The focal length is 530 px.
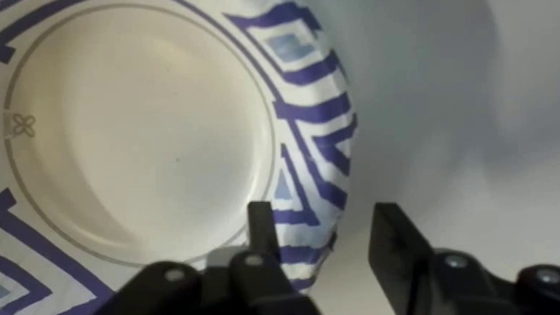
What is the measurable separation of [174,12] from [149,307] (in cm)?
10.2

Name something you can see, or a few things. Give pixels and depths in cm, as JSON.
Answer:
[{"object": "patterned bowl", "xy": [143, 130], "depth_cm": 19.1}]

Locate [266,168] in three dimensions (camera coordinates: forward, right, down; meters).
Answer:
(0.192, -0.005, 0.004)

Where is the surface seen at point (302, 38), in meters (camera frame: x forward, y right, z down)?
(0.144, 0.006, -0.031)

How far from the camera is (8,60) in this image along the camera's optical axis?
0.569 feet

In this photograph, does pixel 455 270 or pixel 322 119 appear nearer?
pixel 455 270

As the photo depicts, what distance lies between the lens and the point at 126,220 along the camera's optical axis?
0.666 ft

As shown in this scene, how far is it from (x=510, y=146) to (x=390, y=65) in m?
0.055

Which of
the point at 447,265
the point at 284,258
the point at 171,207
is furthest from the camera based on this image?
the point at 171,207

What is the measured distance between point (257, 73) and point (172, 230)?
0.071m

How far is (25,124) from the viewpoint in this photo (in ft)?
0.612

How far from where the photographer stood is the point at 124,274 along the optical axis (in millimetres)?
200

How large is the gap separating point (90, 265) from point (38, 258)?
19 mm

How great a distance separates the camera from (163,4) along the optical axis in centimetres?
16.8

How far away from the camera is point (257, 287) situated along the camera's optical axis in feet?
0.371

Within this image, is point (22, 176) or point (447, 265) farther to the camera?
point (22, 176)

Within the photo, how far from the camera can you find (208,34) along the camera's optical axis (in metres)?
0.174

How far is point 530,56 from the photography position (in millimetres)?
190
